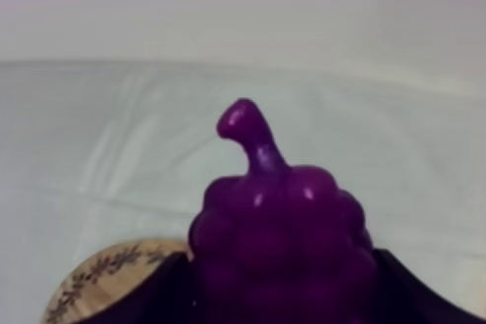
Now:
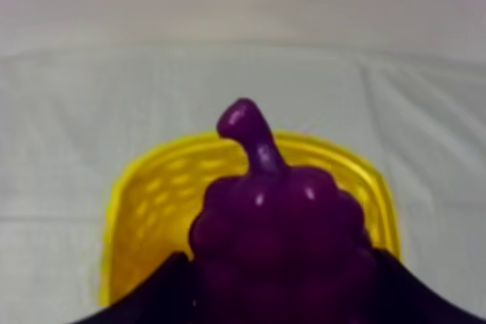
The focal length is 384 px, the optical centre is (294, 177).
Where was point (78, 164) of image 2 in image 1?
[451, 210]
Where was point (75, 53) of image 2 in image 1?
[428, 103]
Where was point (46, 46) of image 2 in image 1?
[398, 88]
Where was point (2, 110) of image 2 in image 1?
[365, 141]
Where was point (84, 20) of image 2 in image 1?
[445, 77]
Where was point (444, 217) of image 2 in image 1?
out of view
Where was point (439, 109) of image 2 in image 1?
out of view
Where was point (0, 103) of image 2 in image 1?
[360, 133]
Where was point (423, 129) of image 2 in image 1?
out of view
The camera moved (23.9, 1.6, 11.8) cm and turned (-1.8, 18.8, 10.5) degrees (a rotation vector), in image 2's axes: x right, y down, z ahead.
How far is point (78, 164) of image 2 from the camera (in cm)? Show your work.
In image 1: (451, 210)
Lens distortion: too large to triangulate
Depth by eye: about 31.2 cm
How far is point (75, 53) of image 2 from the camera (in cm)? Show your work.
In image 1: (428, 103)
Lens distortion: too large to triangulate
Depth by eye: about 35.9 cm
